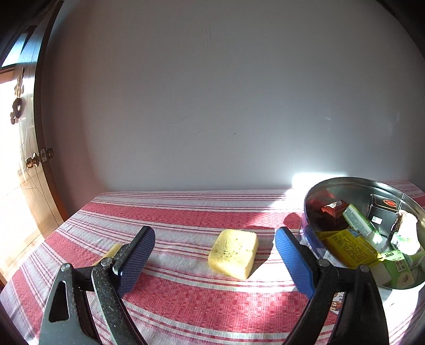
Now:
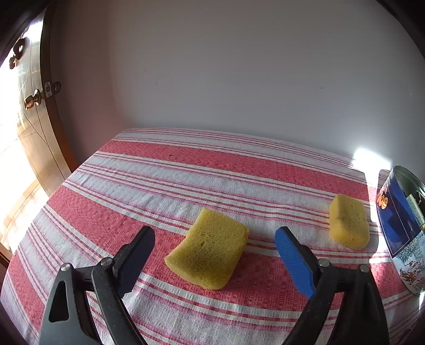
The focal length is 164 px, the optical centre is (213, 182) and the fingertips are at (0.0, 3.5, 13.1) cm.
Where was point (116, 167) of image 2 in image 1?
[88, 221]
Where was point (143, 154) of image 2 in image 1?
[106, 213]
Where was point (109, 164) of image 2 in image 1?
[85, 219]
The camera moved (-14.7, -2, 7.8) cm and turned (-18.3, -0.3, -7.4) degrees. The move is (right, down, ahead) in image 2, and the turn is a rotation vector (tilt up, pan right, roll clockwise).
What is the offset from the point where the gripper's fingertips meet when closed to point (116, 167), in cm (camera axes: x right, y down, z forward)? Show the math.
In image 1: (88, 221)
Lens distortion: too large to triangulate
Depth ≈ 24.8 cm
Right of the camera ≈ -16.9 cm
Down from the camera ≈ -2.7 cm
From the fingertips = (right, down, depth) - fingertips = (-16.9, -2.7, 24.8) - (0.0, 3.5, 13.1) = (-16.9, -6.2, 11.7) cm
Between the fingers? no
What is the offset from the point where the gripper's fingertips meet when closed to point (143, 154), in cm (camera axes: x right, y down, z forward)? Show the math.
In image 1: (106, 213)
Lens distortion: too large to triangulate
Depth ≈ 27.6 cm
Right of the camera ≈ -12.8 cm
Down from the camera ≈ -5.1 cm
From the fingertips = (right, down, depth) - fingertips = (-12.8, -5.1, 27.6) - (0.0, 3.5, 13.1) = (-12.8, -8.6, 14.5) cm
Between the fingers? no
